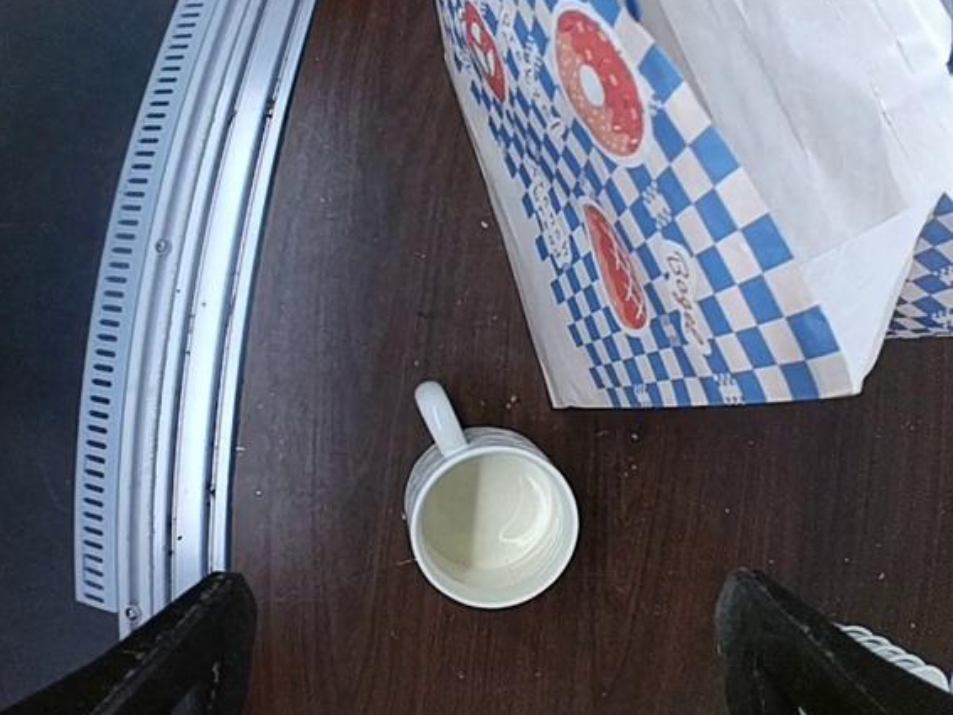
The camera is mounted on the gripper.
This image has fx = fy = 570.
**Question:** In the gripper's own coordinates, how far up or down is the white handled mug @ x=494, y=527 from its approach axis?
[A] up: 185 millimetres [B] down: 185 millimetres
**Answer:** [B] down: 185 millimetres

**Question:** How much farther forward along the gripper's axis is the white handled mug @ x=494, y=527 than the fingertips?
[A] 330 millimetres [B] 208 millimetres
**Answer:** [B] 208 millimetres

